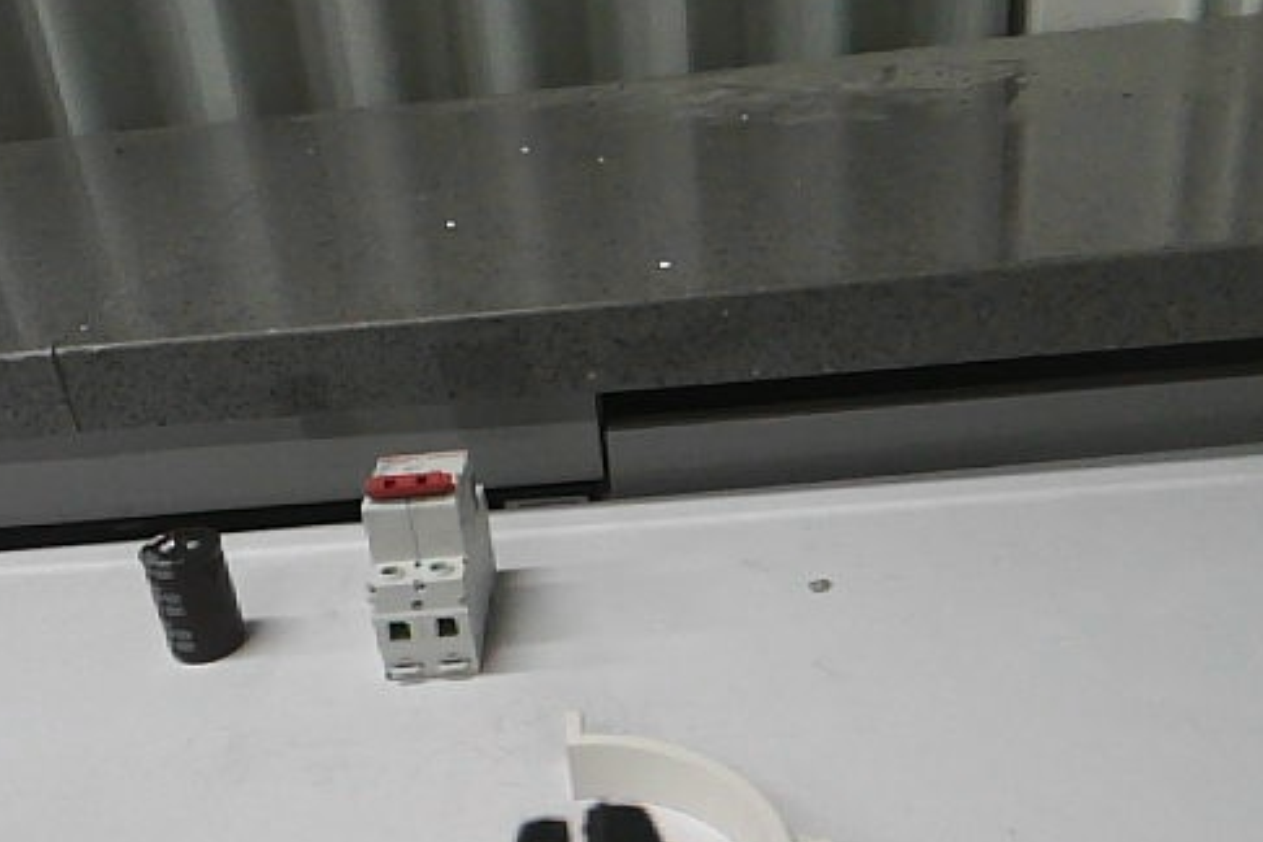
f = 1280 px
Should someone behind the camera, looking the same way, grab the breaker with their left or right hand to avoid reaching across their body?

left

After trading the spots of the breaker and the black cylinder located at (185, 567), which way would the black cylinder located at (185, 567) have moved in the picture, left or right?

right

